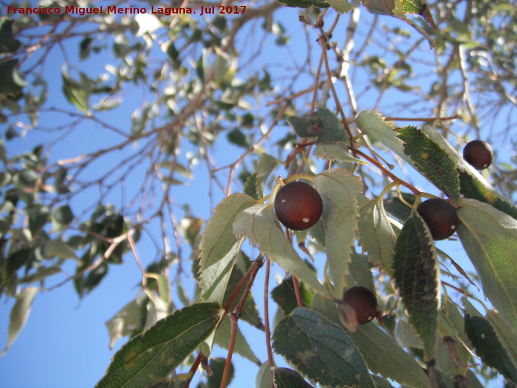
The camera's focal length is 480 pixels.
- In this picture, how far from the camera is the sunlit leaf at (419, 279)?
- 0.105 meters
